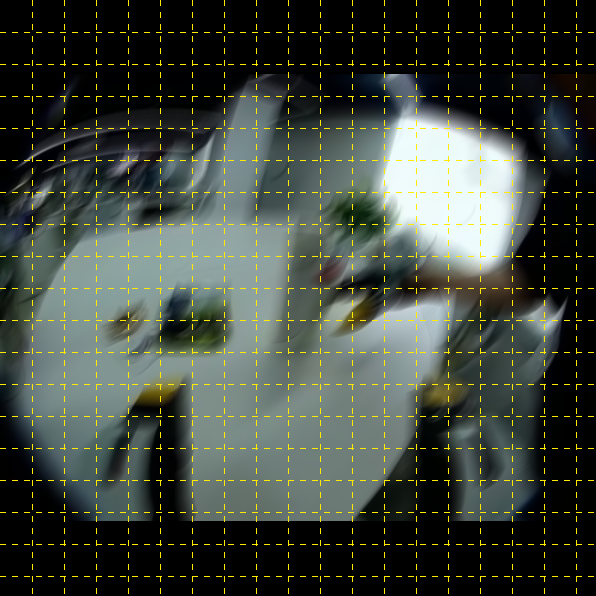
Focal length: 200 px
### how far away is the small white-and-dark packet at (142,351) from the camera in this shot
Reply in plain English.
About 20.6 centimeters.

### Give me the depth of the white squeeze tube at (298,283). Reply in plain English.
Looks like 24.0 centimeters.

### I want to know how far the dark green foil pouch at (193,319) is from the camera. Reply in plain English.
It's 29.1 centimeters away.

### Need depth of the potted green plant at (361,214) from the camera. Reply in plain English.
90.1 centimeters from the camera.

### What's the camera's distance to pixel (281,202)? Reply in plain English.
Its depth is about 319.8 centimeters.

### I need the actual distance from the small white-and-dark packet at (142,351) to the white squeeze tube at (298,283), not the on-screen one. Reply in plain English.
I get 24.5 centimeters.

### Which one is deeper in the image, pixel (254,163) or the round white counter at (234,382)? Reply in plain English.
That would be pixel (254,163).

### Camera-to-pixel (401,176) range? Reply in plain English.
Roughly 191.0 centimeters.

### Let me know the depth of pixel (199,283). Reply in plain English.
Around 39.0 centimeters.

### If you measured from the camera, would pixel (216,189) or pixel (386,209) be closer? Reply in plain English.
Looks like pixel (386,209).

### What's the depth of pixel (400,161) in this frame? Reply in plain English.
183.5 centimeters from the camera.

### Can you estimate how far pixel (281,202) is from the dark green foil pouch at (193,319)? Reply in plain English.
That's roughly 337.8 centimeters.

